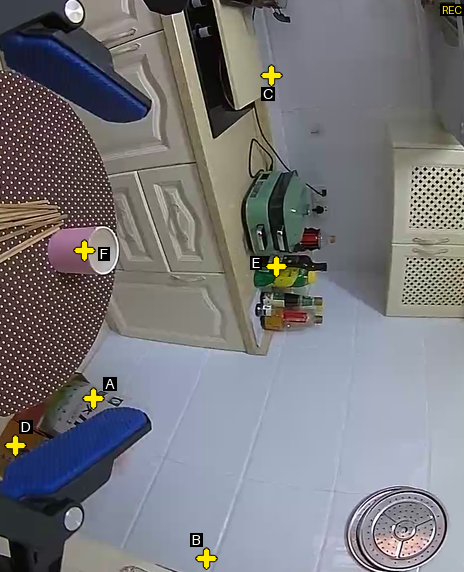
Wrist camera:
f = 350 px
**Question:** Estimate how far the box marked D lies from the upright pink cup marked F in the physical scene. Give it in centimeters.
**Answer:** 93.3

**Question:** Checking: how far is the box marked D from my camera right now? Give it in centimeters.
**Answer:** 97.8

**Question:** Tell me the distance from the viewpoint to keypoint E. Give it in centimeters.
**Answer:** 137.6

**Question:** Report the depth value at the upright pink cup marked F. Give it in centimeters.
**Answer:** 52.7

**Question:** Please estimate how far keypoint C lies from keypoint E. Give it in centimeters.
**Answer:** 78.3

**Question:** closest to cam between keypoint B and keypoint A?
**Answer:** keypoint B

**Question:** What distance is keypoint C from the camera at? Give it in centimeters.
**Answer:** 123.0

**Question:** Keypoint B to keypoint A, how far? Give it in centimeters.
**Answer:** 67.0

